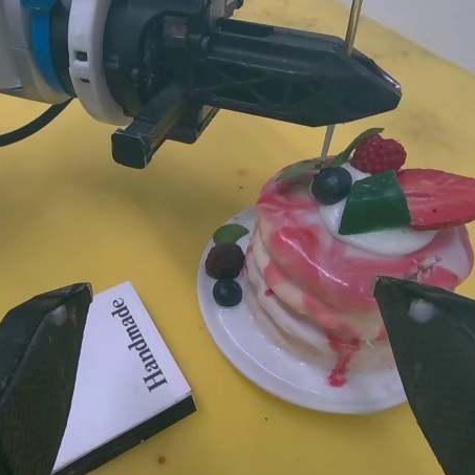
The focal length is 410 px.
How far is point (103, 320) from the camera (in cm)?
18.8
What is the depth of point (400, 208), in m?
0.135
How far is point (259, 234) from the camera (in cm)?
17.0
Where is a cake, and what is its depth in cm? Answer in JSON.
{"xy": [344, 220], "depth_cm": 14.2}
